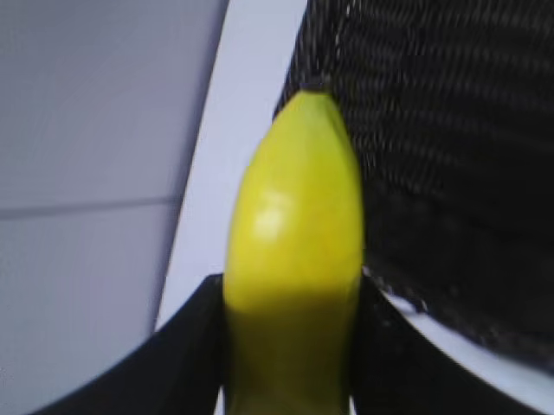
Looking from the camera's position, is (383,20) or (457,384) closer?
(457,384)

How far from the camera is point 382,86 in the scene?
0.994 ft

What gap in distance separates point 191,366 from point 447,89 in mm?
256

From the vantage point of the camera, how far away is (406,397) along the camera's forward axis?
0.069 m

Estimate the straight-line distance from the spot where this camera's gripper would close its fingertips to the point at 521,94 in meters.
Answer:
0.214

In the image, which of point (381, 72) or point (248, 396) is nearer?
point (248, 396)

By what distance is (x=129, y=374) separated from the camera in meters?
0.071

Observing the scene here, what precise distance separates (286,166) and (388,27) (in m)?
0.248

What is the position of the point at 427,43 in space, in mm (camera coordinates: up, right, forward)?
(101, 98, 285)

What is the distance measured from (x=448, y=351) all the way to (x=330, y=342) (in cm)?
21.8

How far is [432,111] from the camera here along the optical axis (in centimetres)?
28.3

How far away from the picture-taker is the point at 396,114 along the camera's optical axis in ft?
0.974

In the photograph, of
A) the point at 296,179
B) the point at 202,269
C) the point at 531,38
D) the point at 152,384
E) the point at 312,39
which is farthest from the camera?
the point at 202,269

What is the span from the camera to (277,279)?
0.092 metres

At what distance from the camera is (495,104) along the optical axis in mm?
261

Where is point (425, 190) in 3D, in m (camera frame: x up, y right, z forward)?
(0.003, 0.098, 0.286)

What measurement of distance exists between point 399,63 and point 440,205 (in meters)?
0.102

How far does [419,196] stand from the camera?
288mm

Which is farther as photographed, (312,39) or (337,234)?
(312,39)

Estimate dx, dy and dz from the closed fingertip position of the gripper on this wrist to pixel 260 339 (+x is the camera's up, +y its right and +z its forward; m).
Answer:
(0.000, -0.006, -0.024)

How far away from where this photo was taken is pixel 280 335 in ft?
0.309

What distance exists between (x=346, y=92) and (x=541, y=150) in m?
0.134

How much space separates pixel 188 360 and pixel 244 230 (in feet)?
0.099

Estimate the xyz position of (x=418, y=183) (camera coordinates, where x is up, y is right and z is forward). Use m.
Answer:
(0.008, 0.094, 0.288)

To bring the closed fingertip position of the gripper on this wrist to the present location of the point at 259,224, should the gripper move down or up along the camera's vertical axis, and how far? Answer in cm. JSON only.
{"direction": "up", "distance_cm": 2.6}

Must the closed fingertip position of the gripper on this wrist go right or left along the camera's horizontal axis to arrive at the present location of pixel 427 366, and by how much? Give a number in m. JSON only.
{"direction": "right", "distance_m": 0.024}

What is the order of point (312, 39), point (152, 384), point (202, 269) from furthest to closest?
1. point (202, 269)
2. point (312, 39)
3. point (152, 384)
